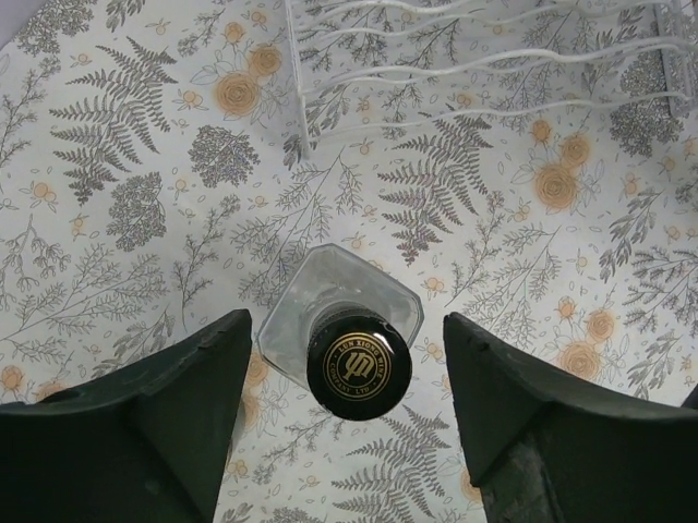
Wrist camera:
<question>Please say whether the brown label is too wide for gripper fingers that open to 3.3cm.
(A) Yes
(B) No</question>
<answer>(B)</answer>
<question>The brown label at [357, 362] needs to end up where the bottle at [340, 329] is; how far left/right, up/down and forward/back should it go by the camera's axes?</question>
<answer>0.4cm left, 0.8cm up and 0.1cm forward</answer>
